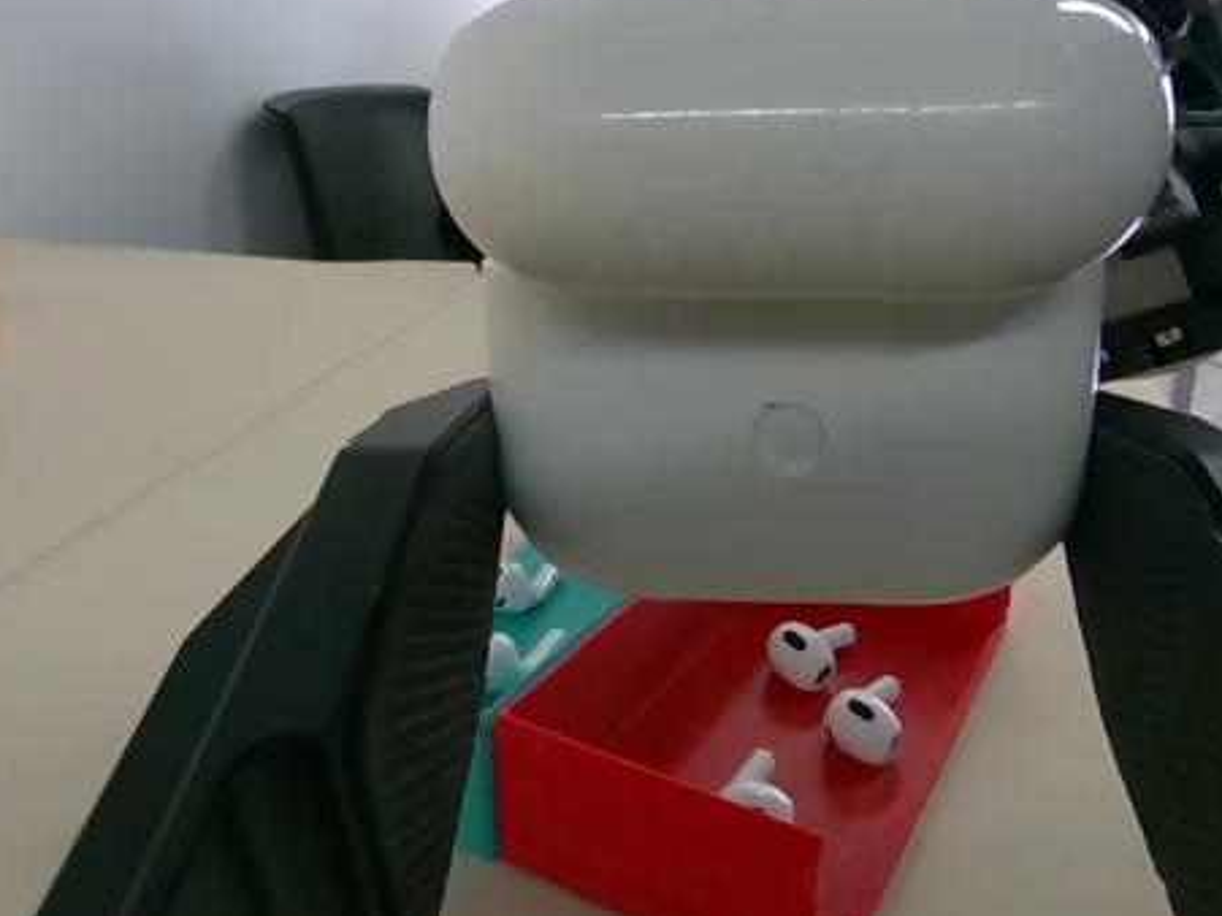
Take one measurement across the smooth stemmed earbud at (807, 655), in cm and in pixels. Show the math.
True span ≈ 1.8 cm
Edge pixels: (767, 654), (835, 657)
Span in pixels = √((835 − 767)² + (657 − 654)²) = 68 px
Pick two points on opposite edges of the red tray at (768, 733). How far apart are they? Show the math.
True span ≈ 9.0 cm
Edge pixels: (578, 650), (925, 802)
Span in pixels = √((925 − 578)² + (802 − 650)²) = 379 px
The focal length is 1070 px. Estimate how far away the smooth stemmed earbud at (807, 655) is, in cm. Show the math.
Depth = focal length × true span ÷ span in pixels = 1070 × 1.8 ÷ 68 = 28.3 cm
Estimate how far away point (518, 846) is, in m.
0.224
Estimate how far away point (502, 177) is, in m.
0.076
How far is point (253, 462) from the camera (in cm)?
43.5
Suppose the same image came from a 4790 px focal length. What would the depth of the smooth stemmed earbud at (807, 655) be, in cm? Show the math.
Depth = focal length × true span ÷ span in pixels = 4790 × 1.8 ÷ 68 = 126.8 cm
